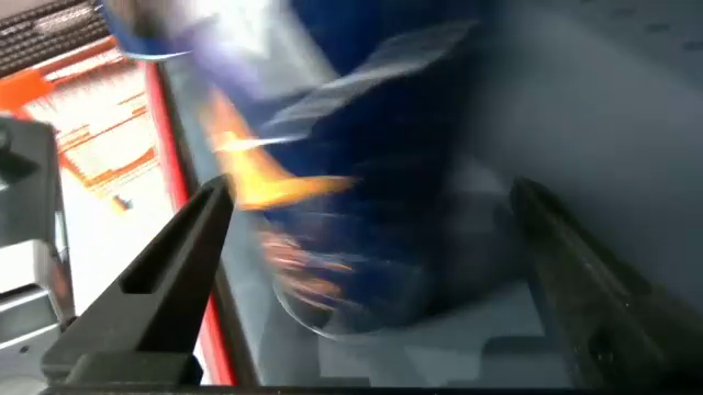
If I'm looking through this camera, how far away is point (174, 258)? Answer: 3.5 in
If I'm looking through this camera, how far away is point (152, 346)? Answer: 2.7 in
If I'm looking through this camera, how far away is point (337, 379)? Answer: 5.8 in
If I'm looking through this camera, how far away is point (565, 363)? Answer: 5.7 in
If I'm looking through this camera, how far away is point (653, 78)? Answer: 8.9 in
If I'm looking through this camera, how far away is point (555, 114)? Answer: 8.8 in
